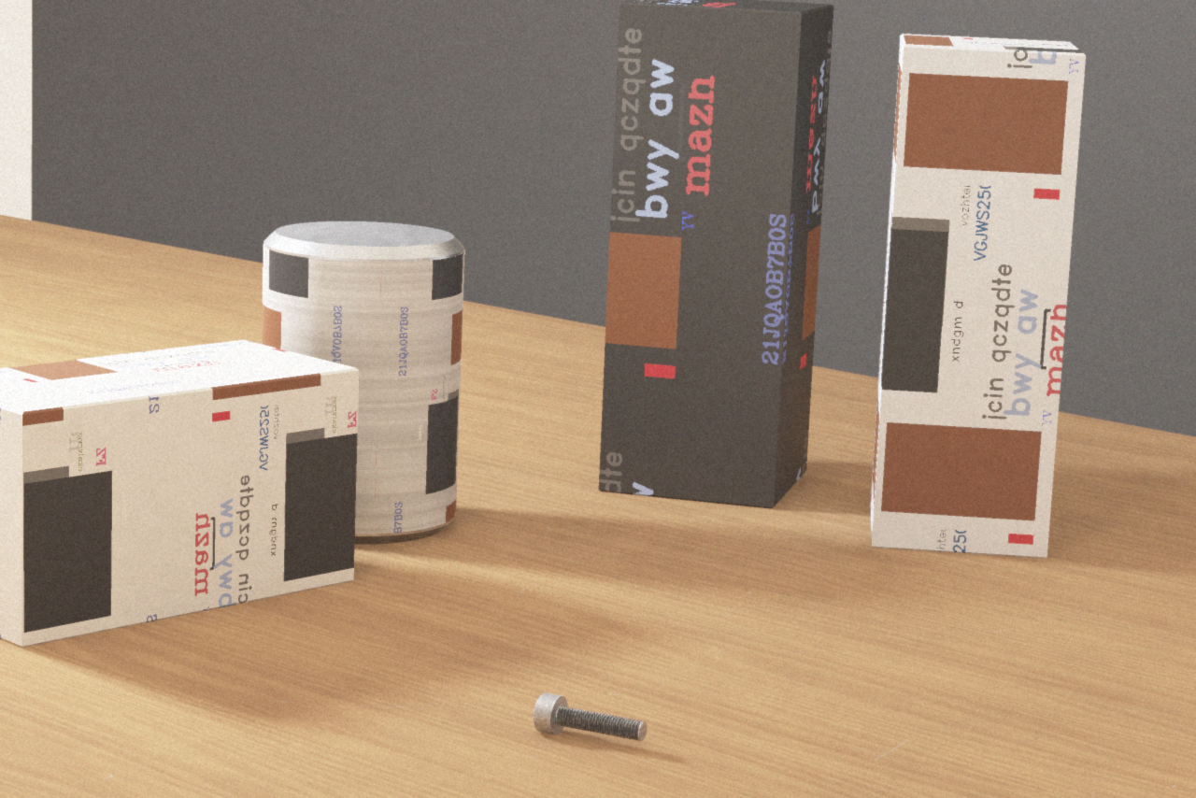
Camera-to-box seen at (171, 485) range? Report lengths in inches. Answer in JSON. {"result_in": 34.7}
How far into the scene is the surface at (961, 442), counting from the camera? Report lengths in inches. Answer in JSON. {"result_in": 39.9}
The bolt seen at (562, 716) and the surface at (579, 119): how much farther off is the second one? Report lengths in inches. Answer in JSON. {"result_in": 40.0}
